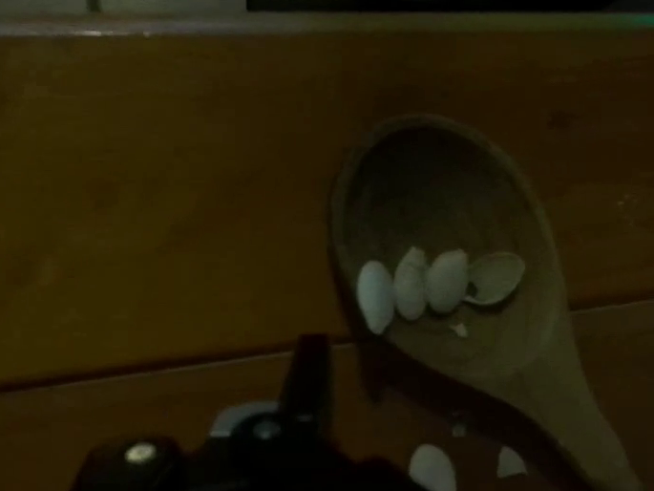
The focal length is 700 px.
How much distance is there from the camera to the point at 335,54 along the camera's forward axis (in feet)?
0.596

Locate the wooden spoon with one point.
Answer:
[516,352]

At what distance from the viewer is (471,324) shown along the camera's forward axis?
18.4cm

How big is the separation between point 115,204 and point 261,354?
0.167 feet

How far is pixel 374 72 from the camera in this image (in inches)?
7.24

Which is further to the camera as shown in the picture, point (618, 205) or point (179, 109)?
point (618, 205)

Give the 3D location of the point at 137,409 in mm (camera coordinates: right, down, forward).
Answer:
(-46, 40, 175)

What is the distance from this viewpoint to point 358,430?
0.617 ft

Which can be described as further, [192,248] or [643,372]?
[643,372]

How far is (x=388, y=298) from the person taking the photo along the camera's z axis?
0.175 m

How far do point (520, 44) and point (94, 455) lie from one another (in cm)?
15.0

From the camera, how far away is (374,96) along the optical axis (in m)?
0.184

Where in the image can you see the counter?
[64,184]

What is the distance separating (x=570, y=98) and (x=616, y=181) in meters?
0.028

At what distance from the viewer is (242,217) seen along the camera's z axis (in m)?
0.178

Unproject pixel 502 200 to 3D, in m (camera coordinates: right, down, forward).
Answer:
(0.046, -0.012, 0.180)

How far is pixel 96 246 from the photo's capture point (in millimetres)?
171

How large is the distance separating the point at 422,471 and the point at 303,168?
8.8 cm
